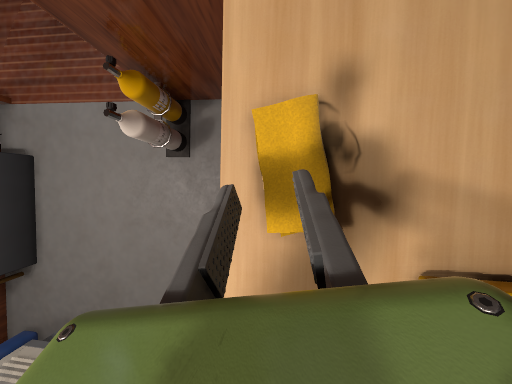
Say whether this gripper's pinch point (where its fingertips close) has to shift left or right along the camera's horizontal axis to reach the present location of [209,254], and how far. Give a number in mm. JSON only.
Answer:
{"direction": "left", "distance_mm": 27}

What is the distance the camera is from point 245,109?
0.748 ft

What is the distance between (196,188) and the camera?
1160 mm

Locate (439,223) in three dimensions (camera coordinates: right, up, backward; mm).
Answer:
(201, -35, -209)

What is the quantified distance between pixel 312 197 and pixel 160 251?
1331mm

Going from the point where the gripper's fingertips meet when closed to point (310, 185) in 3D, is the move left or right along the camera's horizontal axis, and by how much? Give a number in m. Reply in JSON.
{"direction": "right", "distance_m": 0.023}

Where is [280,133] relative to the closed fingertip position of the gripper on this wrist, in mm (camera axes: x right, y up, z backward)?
(20, 59, -68)

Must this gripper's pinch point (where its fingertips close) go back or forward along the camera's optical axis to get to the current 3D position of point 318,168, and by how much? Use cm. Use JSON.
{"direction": "forward", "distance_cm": 6.2}

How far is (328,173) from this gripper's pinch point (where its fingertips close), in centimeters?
9.6

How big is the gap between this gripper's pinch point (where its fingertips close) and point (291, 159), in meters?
0.081

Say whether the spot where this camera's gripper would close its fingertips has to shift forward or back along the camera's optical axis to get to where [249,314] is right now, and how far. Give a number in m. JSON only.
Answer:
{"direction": "back", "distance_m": 0.103}

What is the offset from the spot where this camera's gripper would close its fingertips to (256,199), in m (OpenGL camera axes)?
(-0.007, -0.016, -0.085)

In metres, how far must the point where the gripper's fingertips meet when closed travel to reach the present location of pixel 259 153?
0.080

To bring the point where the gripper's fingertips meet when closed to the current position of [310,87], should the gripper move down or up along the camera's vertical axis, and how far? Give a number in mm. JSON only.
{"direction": "up", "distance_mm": 113}

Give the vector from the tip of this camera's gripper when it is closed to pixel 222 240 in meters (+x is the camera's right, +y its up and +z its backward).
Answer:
(-0.024, -0.031, 0.051)

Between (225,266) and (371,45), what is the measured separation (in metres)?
0.269

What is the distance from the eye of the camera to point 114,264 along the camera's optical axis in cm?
124.7

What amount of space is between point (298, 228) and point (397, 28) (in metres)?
0.241

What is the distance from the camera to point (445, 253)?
0.689 feet

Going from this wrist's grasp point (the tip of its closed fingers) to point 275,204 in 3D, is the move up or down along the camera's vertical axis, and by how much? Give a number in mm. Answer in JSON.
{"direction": "down", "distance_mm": 21}
